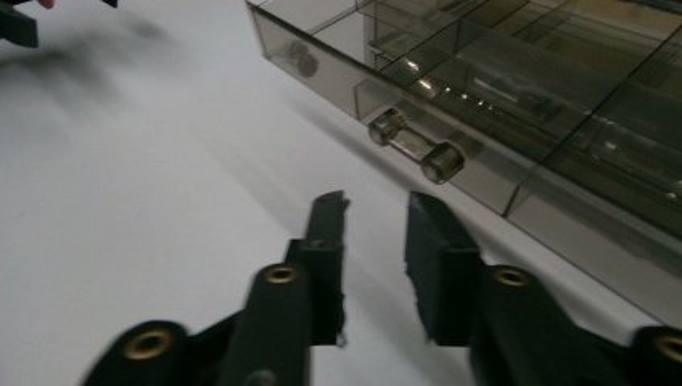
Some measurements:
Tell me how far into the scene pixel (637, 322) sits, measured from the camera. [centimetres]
15.4 centimetres
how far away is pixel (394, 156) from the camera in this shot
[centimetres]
22.8 centimetres
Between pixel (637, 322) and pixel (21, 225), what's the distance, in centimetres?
33.9 centimetres
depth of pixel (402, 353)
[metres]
0.155 metres
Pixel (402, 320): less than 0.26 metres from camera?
yes
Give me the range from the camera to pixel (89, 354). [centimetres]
16.5 centimetres
